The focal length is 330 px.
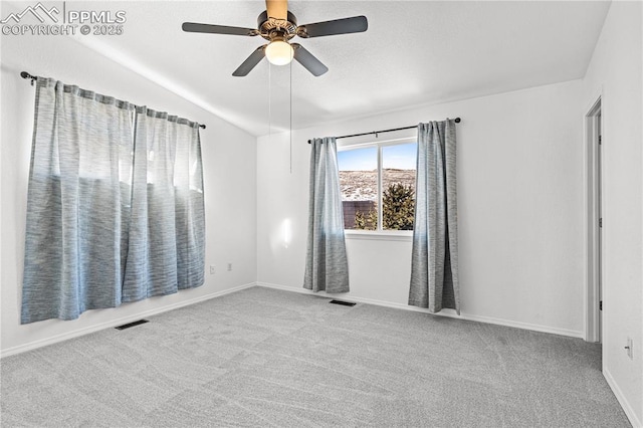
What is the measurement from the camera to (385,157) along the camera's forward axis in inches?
168

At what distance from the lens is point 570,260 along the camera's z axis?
3.10 metres

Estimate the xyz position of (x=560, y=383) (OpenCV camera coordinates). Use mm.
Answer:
(1602, 1136, 2221)

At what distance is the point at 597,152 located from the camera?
288 cm

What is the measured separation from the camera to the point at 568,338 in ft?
9.89

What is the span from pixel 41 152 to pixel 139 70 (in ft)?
4.48

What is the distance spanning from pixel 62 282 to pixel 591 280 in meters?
4.70

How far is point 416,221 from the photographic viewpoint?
3.78 metres

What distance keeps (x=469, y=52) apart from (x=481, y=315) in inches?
102

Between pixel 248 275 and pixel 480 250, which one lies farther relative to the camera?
pixel 248 275

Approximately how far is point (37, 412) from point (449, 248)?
3.53 metres

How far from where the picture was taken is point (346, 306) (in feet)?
13.5

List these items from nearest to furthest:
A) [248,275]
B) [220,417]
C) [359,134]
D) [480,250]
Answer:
[220,417] → [480,250] → [359,134] → [248,275]

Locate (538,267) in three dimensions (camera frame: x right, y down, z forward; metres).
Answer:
(2.12, 0.53, 3.24)

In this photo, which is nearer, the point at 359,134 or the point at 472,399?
the point at 472,399

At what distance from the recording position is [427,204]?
367 centimetres

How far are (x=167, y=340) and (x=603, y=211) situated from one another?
3702mm

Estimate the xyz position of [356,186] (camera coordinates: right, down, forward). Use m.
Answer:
(0.47, -0.38, 4.50)

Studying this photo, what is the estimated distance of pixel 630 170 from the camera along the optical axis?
1905 millimetres

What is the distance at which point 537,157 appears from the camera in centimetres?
324

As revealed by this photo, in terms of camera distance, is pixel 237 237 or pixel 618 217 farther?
pixel 237 237

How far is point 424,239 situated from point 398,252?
45 centimetres

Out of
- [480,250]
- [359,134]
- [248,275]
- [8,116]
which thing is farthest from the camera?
[248,275]
